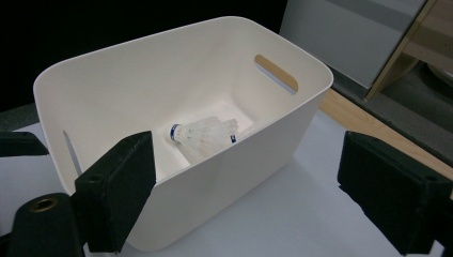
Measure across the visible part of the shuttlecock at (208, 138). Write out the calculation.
True size: about 8.9 cm
Edges: (177, 146), (236, 133)
Apparent size = sqrt((236 - 177)^2 + (146 - 133)^2) = 60 px
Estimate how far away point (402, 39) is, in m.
1.126
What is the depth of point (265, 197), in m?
0.302
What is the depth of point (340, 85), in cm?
145.3
